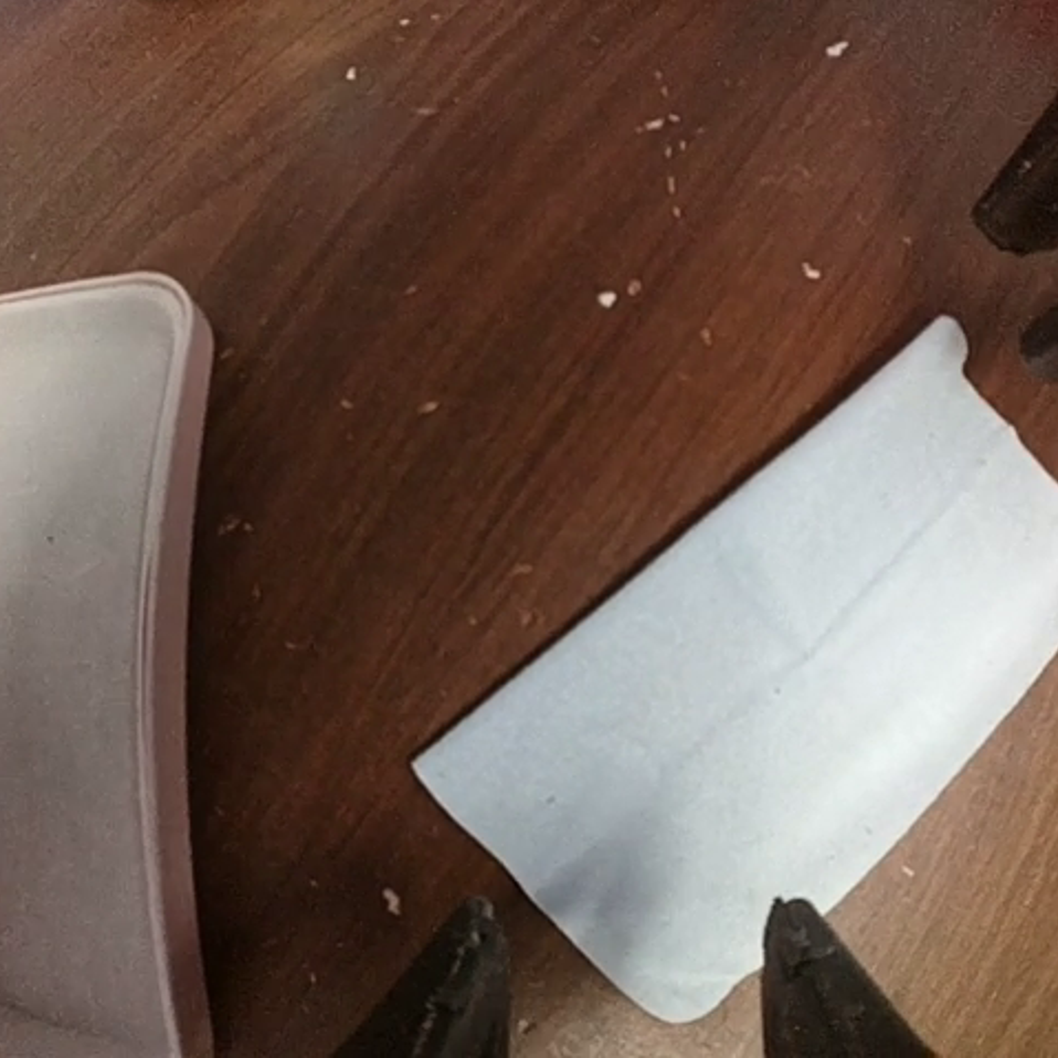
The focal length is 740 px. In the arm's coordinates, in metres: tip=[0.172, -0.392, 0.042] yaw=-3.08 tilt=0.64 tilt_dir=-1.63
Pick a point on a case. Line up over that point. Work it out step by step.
Case: at (49, 456)
Going straight down, the gripper lands at: (619, 883)
Error right in the picture: about -0.121 m
Error up in the picture: about 0.077 m
Picture right, in the arm's axes = (cos(yaw), sin(yaw)) = (cos(-3.08), sin(-3.08)) = (-0.998, -0.062)
Picture up, in the arm's axes = (-sin(yaw), cos(yaw)) = (0.062, -0.998)
Move = error right * picture right + error up * picture up = -0.121 * (-0.998, -0.062) + 0.077 * (0.062, -0.998) = (0.126, -0.069) m
New position = tip + move = (0.172, -0.392) + (0.126, -0.069) = (0.298, -0.461) m
Distance to move = sqrt(0.126^2 + (-0.069)^2) = 0.144 m
Lined up already (within 0.02 m)? 0.144 >= 0.02, so no
